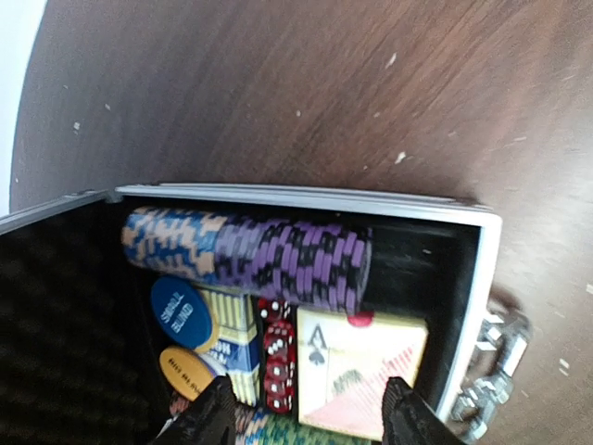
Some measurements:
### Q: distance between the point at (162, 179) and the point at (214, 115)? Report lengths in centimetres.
6.2 cm

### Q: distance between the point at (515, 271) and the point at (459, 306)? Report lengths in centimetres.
4.4 cm

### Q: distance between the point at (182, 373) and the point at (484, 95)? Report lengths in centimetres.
24.3 cm

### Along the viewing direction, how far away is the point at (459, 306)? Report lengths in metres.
0.125 m

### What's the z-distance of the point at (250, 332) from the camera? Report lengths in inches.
6.8 in

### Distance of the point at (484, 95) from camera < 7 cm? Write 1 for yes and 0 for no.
0

